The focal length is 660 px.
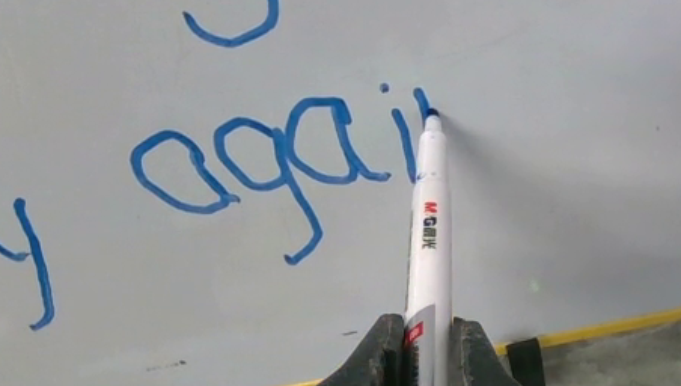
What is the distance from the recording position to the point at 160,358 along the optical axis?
0.818 ft

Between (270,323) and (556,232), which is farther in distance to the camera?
(270,323)

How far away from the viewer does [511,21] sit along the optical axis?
175 millimetres

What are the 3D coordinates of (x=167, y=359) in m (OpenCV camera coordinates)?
(-0.062, 0.062, 0.250)

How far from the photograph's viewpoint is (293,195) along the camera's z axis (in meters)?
0.21

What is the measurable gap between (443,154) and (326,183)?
0.147 ft

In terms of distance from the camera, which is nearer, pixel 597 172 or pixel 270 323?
pixel 597 172

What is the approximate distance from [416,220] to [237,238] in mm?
83

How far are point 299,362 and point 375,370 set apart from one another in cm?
14.7

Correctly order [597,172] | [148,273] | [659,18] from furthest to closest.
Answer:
[148,273] → [597,172] → [659,18]

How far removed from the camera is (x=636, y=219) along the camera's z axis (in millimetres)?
212

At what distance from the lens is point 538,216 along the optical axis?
21.2 cm

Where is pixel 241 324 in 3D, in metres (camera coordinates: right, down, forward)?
(-0.034, 0.047, 0.240)

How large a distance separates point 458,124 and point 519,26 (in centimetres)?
3.3

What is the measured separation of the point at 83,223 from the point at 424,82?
113 mm

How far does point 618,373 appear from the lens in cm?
26.3

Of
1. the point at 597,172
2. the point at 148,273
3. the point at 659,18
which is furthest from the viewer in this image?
the point at 148,273

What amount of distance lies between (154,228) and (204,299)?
0.03m

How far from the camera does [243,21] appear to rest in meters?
0.18

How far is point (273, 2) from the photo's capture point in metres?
0.17

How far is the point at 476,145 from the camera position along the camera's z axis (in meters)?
0.20

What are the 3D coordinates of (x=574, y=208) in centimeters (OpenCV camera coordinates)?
(7.8, 0.5, 21.0)
